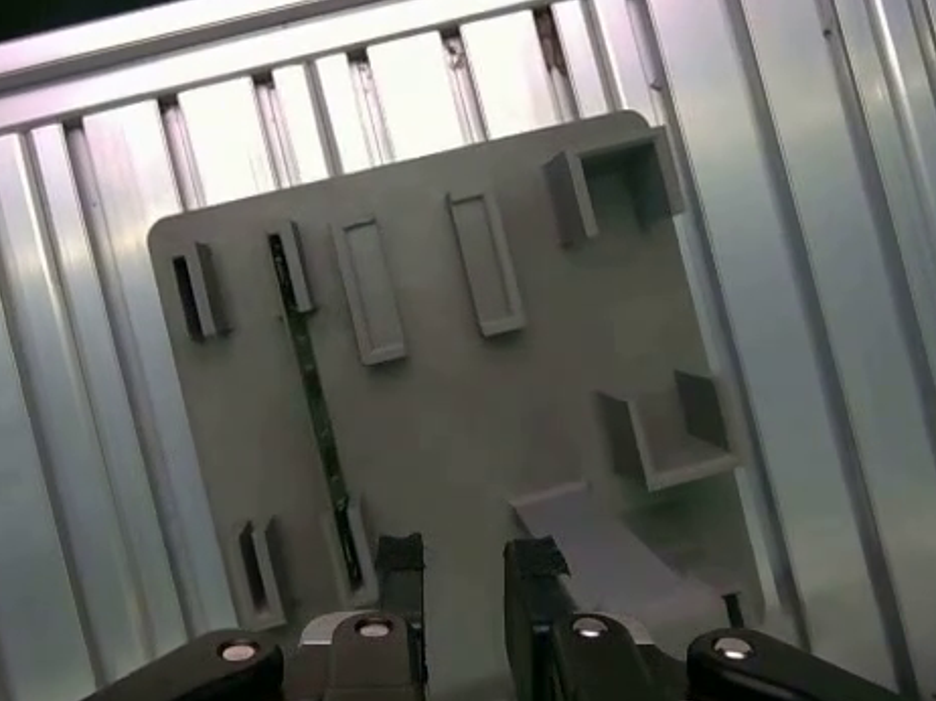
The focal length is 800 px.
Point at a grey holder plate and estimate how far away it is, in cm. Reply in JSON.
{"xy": [497, 290], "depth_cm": 31.3}
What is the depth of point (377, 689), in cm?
9.4
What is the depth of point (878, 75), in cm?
33.8
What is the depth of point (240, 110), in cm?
32.9
